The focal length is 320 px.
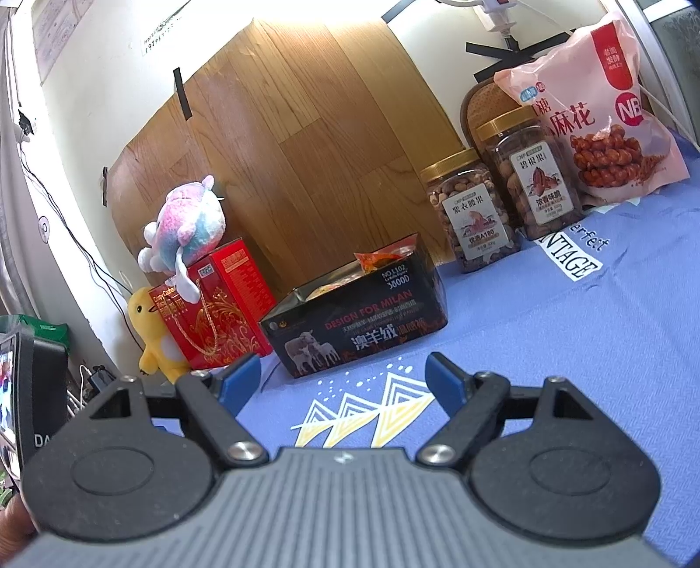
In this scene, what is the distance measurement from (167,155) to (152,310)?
320mm

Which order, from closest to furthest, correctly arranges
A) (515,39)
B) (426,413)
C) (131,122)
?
(426,413) → (515,39) → (131,122)

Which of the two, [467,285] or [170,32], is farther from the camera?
[170,32]

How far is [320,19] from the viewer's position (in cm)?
40.4

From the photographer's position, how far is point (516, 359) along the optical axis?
20.8 centimetres

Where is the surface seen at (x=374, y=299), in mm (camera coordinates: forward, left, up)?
(323, -34, -20)

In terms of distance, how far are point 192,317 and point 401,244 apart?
1.260 ft

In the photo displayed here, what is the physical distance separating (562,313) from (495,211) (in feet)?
0.652

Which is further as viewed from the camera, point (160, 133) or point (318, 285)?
point (160, 133)

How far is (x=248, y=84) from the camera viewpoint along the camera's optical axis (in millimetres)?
475

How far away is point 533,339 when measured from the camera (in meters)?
0.215

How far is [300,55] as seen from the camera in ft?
1.426

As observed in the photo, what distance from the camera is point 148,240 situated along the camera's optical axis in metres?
0.581

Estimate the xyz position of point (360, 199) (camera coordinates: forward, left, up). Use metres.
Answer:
(0.520, -0.033, 0.131)

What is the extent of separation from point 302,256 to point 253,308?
13.0 cm

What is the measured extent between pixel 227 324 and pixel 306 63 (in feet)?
1.491

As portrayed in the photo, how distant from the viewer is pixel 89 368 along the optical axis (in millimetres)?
709

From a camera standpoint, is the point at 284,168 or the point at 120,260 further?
the point at 120,260

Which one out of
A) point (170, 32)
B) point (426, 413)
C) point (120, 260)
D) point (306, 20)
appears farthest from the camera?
point (120, 260)

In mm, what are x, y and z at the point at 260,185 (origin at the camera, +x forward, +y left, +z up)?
(553, 143, 168)

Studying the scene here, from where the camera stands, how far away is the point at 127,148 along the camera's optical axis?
589 millimetres

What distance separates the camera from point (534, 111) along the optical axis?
0.339m

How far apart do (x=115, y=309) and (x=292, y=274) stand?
54.8 cm
